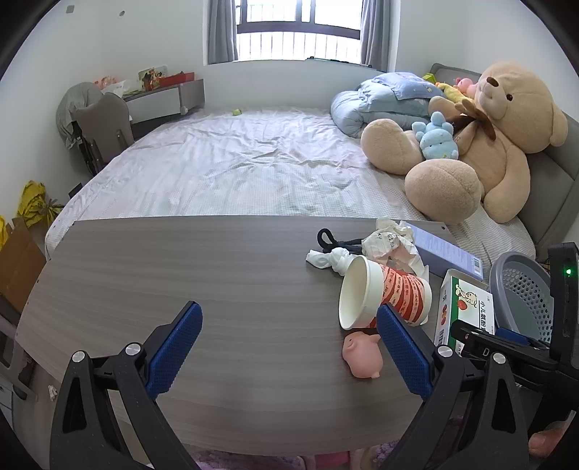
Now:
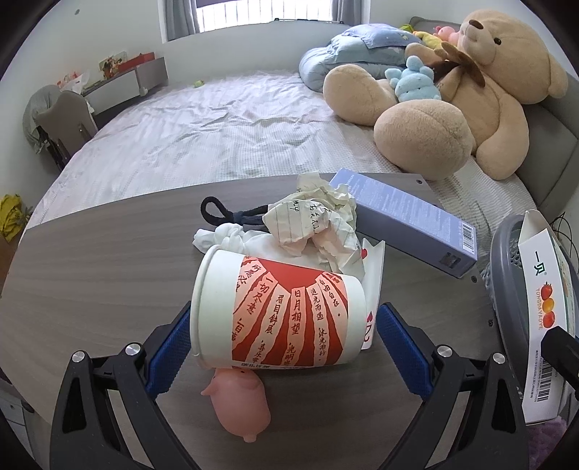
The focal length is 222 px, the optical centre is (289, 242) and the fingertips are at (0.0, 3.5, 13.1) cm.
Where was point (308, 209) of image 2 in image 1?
[386, 237]
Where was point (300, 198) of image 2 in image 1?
[380, 232]
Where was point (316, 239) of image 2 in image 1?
[393, 257]
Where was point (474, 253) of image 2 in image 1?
[480, 276]
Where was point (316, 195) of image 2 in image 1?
[388, 230]
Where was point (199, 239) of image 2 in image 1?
[315, 257]
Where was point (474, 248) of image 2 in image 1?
[480, 273]
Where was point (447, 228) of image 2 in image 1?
[465, 260]
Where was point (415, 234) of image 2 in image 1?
[446, 264]
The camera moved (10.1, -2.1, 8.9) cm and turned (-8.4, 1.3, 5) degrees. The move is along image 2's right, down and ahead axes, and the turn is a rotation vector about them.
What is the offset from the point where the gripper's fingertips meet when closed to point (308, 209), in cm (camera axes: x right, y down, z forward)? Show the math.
Match in image 1: (386, 237)
Lens distortion: too large to triangulate
Depth by eye ≈ 15.0 cm
Right of the camera = (x - centre x) * depth / focal length = (308 - 289) * 15.0 / 222 = 1.3 cm
Down from the camera = (y - centre y) * depth / focal length = (209 - 242) * 15.0 / 222 = -2.2 cm
From the fingertips = (right, down, depth) - fingertips = (1.3, -2.2, 15.0) - (0.0, 3.5, 13.1) = (1.3, -5.7, 1.9) cm
Between the fingers? no
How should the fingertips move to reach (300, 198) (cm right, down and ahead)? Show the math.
Match in image 1: (380, 232)
Lens distortion: too large to triangulate
Depth by eye ≈ 16.3 cm
Right of the camera = (x - centre x) * depth / focal length = (300 - 289) * 16.3 / 222 = 0.8 cm
Down from the camera = (y - centre y) * depth / focal length = (198 - 242) * 16.3 / 222 = -3.2 cm
From the fingertips = (right, down, depth) - fingertips = (0.8, -3.2, 16.3) - (0.0, 3.5, 13.1) = (0.8, -6.7, 3.2) cm
Between the fingers? no
